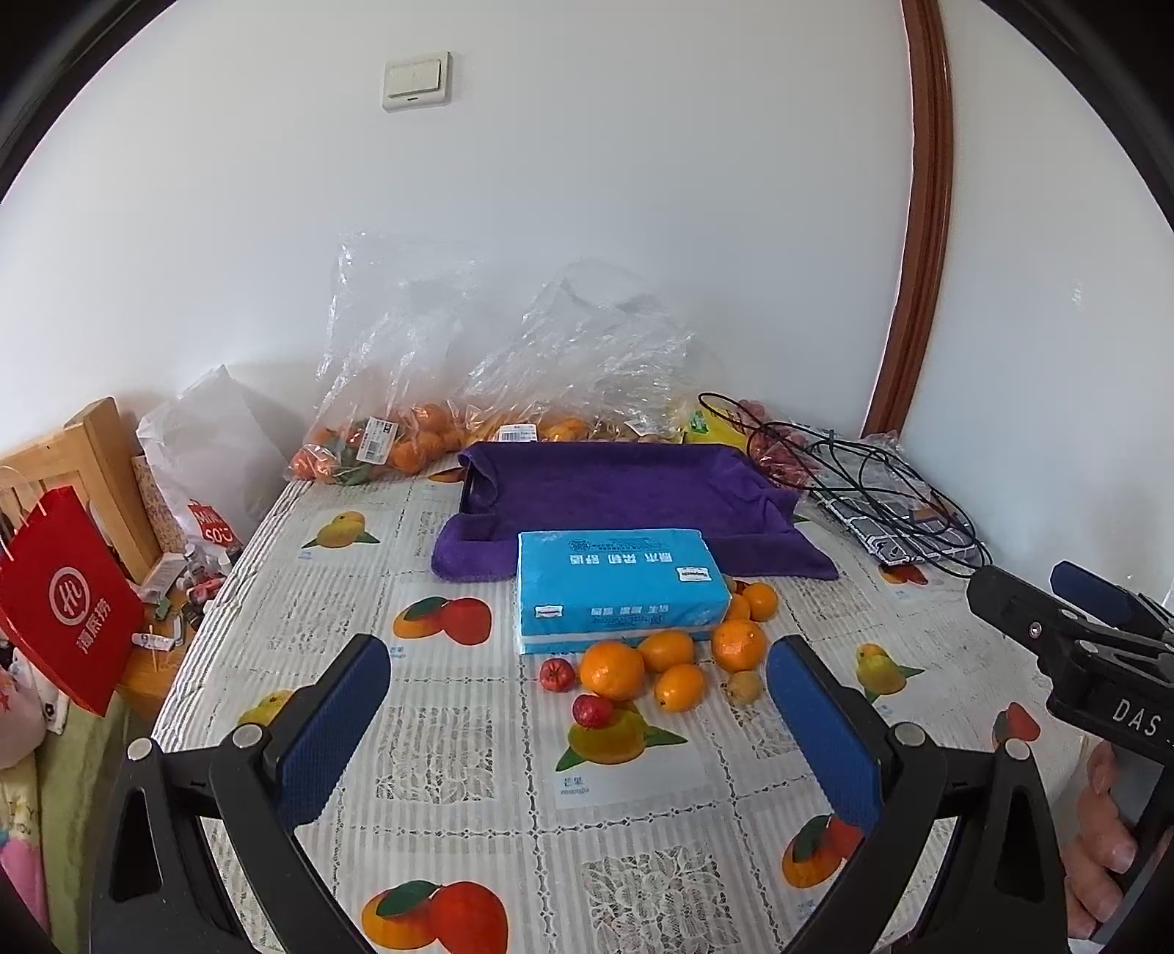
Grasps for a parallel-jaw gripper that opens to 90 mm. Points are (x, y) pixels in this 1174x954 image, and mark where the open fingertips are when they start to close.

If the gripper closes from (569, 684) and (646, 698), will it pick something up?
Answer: Yes

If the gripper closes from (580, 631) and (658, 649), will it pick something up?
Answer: No

